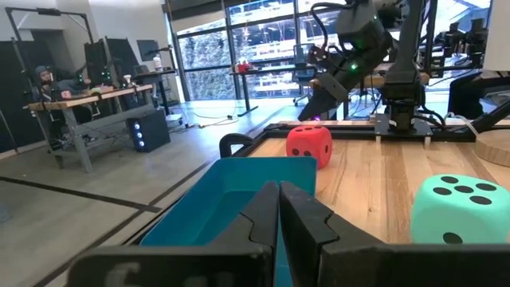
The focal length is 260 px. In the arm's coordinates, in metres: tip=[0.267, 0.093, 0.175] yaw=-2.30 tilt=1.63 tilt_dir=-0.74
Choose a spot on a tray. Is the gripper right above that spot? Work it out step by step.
Tray: at (231, 202)
Spot straight below the gripper: below the image
Offset right in the image ≈ -0.075 m
Offset up in the image ≈ 0.312 m
Image right, in the arm's axes = (cos(yaw), sin(yaw)) = (cos(-2.30), sin(-2.30)) = (-0.666, -0.746)
Image up, in the arm's axes = (-sin(yaw), cos(yaw)) = (0.746, -0.666)
Move = offset right × image right + offset up × image up = -0.075 × (-0.666, -0.746) + 0.312 × (0.746, -0.666) = (0.283, -0.152) m
New position = tip + move = (0.267, 0.093) + (0.283, -0.152) = (0.550, -0.059) m
Length of the move = √(0.283² + (-0.152)²) = 0.321 m
Lined up (within 0.02 m)? 0.321 ≥ 0.02, so no
